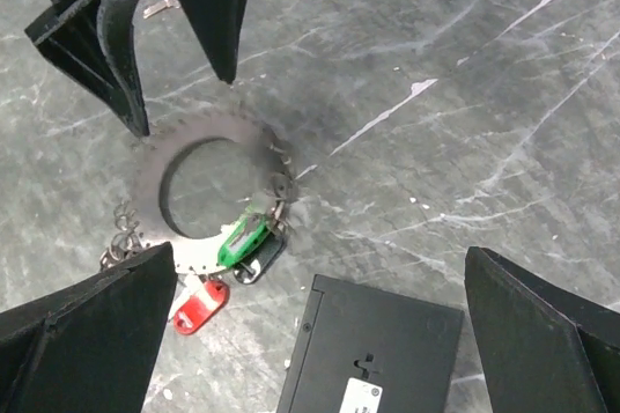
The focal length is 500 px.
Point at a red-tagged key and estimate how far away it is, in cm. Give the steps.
Pixel: (209, 299)
Edge pixels: (176, 330), (223, 284)
Size in the image = sqrt((223 - 176)**2 + (330 - 284)**2) = 66 px
True size ~ 5.0 cm
Depth = focal length * true size / size in the image = 500 * 5.0 / 66 = 37.9 cm
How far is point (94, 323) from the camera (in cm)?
9.9
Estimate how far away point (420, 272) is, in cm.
34.4
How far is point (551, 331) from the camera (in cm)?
8.8
